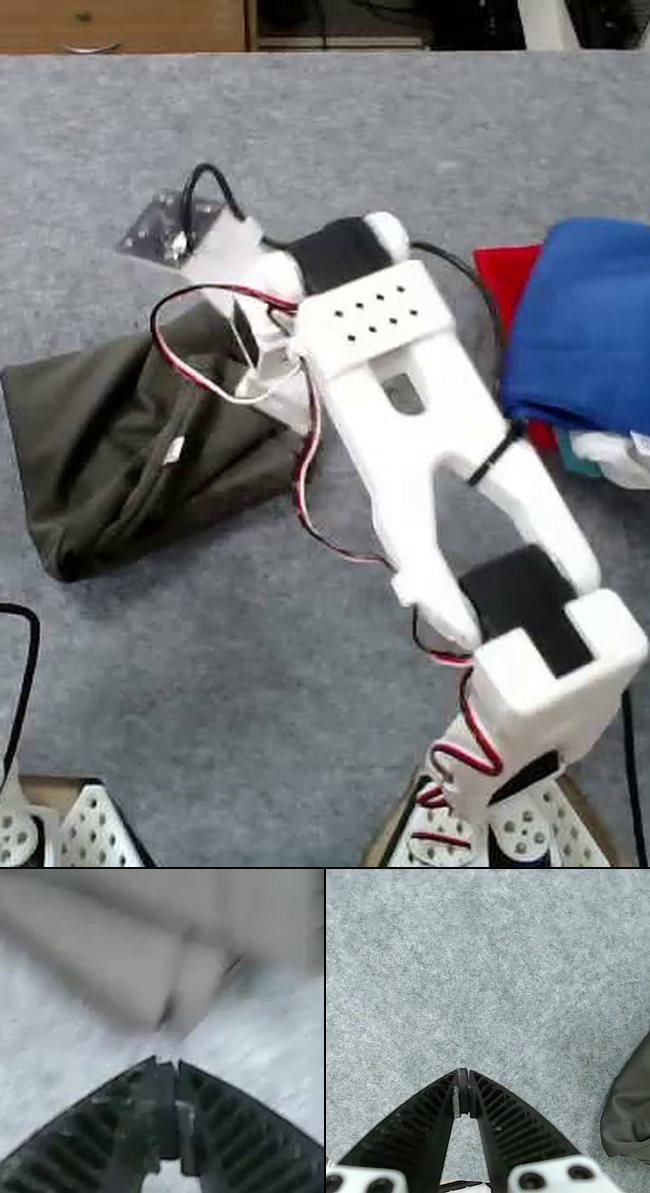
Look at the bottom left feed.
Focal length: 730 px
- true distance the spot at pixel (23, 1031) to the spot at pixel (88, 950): 3.0 cm
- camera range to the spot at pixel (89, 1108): 11.8 cm
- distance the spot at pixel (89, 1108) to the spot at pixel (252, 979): 9.0 cm
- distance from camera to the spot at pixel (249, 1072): 20.8 cm
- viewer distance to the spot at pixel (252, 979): 19.7 cm
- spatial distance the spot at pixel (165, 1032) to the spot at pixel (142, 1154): 8.5 cm
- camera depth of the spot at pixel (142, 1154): 12.1 cm
